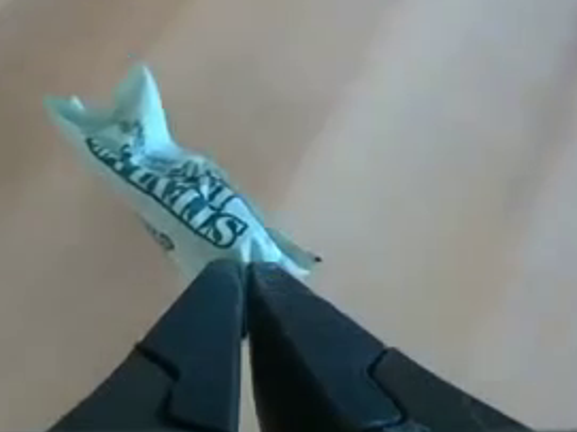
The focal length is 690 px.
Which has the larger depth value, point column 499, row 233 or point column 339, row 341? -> Point column 499, row 233.
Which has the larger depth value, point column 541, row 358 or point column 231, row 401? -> Point column 541, row 358.
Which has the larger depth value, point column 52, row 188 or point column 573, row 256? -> Point column 573, row 256.
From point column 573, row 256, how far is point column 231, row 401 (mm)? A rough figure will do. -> 113 mm.
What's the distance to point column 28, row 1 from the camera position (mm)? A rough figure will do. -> 147 mm.
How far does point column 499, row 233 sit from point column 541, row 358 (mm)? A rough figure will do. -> 27 mm.
